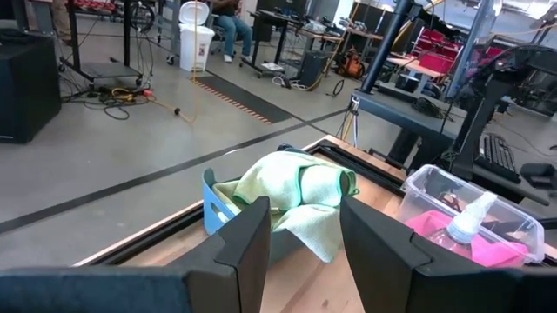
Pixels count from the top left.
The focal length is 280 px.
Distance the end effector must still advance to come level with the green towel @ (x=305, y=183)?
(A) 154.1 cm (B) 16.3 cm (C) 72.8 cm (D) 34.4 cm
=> D
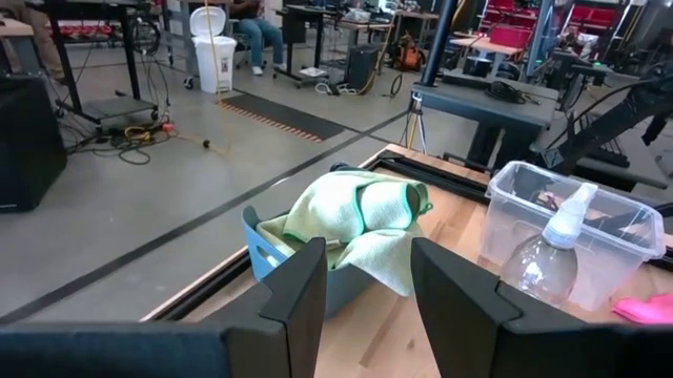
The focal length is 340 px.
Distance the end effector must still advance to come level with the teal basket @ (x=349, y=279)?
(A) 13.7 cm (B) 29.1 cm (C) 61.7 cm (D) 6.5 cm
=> B
